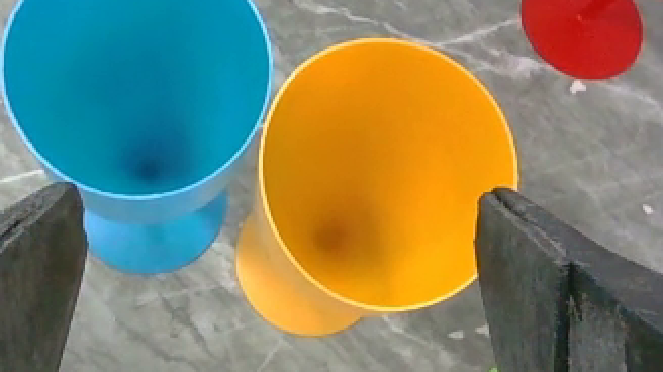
[request] How far would the fingers have to move in a straight line to touch the blue cup near (136,61)?
[reply] Approximately 17.3 cm.
[request] Which way should I jog the tool to line it up with the orange cup near (387,140), left or right?
[reply] Right.
[request] depth of the orange cup near (387,140)
[reply] Approximately 30.5 cm.
